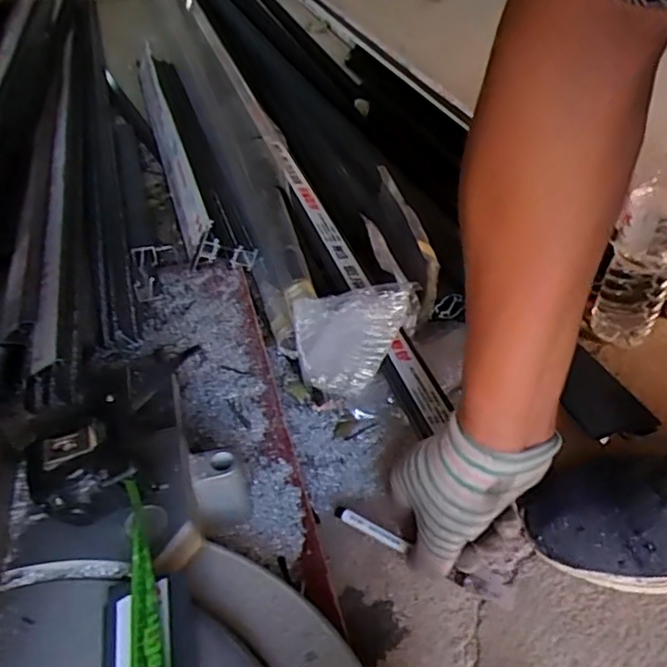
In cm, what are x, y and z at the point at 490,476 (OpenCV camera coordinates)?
(9.4, 8.7, 37.5)

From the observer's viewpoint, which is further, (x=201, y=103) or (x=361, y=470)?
(x=201, y=103)

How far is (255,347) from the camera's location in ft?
2.04

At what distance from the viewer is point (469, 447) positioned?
380mm

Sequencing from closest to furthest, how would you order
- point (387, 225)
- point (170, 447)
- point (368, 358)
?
point (170, 447), point (368, 358), point (387, 225)

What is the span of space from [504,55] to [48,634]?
382mm

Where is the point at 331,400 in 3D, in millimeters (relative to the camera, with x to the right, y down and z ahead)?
(-2, 65, 599)

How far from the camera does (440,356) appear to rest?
60.5 centimetres

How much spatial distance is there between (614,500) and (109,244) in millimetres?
611

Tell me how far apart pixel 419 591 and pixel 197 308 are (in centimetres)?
36.7

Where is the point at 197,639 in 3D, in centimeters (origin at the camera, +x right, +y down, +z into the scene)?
(-7.1, 16.1, 32.7)

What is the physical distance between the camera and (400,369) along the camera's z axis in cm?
55.9

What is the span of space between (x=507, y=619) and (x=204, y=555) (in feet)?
0.73

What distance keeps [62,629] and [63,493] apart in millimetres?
71

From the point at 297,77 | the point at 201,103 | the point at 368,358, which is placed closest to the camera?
the point at 368,358

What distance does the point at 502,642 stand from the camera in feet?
1.43

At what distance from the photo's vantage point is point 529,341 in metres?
0.36

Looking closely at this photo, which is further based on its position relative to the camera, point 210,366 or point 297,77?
point 297,77

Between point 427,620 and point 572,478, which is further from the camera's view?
point 572,478

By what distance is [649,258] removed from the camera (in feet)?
1.98

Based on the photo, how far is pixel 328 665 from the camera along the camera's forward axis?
0.34 metres

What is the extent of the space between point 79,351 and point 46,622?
0.28 m

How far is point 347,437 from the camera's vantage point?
0.58 metres
